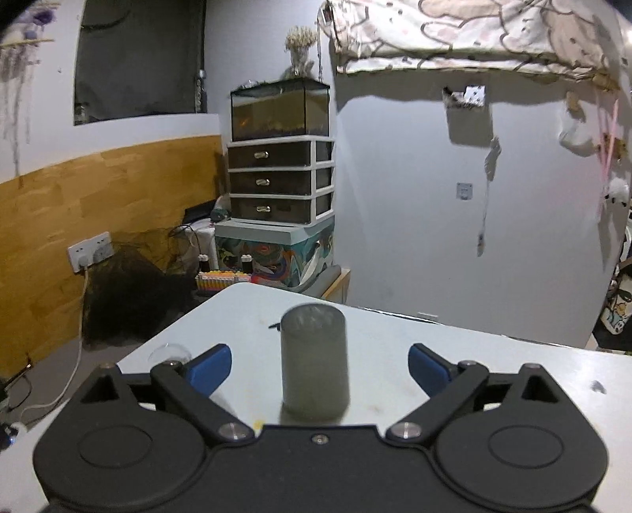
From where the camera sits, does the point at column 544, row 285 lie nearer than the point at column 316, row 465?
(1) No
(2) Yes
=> (1)
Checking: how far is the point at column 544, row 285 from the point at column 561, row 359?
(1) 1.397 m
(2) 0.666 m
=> (2)
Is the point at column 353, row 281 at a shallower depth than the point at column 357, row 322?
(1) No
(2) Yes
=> (1)
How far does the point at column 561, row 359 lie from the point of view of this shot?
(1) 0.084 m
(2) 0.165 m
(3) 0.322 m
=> (3)
